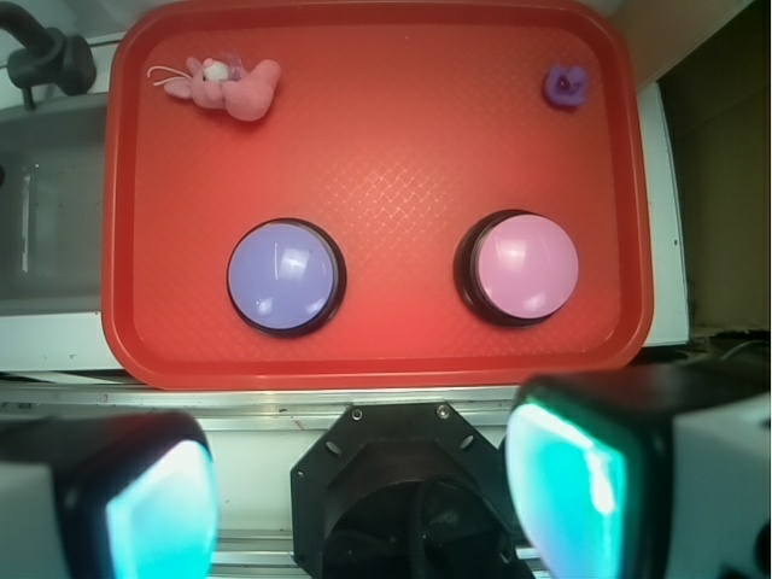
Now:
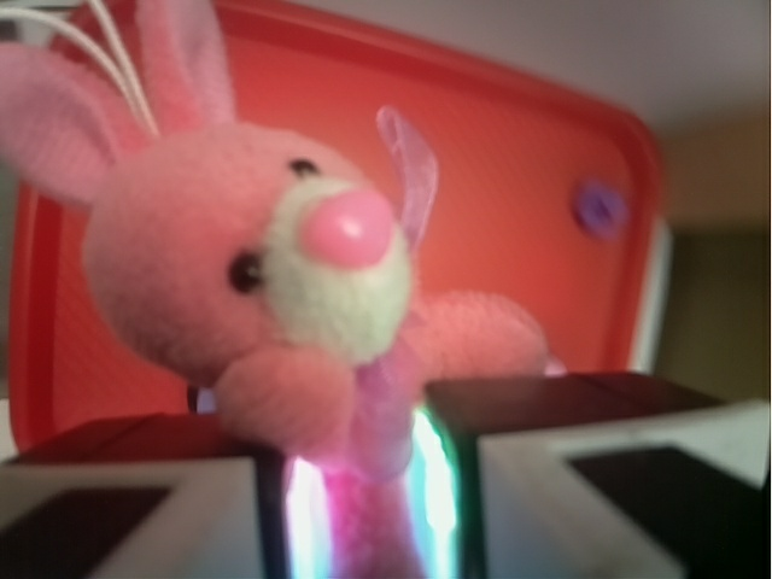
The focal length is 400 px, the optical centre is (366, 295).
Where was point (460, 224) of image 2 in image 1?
[434, 123]
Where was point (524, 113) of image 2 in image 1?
[472, 29]
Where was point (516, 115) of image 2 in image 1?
[465, 31]
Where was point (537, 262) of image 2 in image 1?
[518, 143]
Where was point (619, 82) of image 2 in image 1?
out of view
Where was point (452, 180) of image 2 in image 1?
[420, 90]
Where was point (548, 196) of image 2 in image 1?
[513, 87]
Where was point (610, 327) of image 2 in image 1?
[617, 193]
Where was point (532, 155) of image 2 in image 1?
[488, 57]
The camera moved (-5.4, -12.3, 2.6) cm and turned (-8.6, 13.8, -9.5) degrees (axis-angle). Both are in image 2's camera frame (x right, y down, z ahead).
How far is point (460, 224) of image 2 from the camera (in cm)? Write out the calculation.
Match in image 1: (434, 123)
Lens distortion: small
With the camera's turn undone = (434, 123) rotated by (8.6, -13.8, 9.5) degrees = (373, 58)
Parallax in y = 58 - 224 = -166 px
Pixels from centre = 58 - 295 = -237 px
Depth = (focal length × move down - pixels from centre × move ahead) / parallax = (400 × (-12.3) - (-237) × 2.6) / (-166) = (-4920 - (-616.2)) / (-166) = -4303.8 / (-166) = 25.9 cm
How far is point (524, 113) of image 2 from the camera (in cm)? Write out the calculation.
Match in image 1: (472, 29)
Lens distortion: too large to triangulate
Estimated depth ≈ 25.6 cm
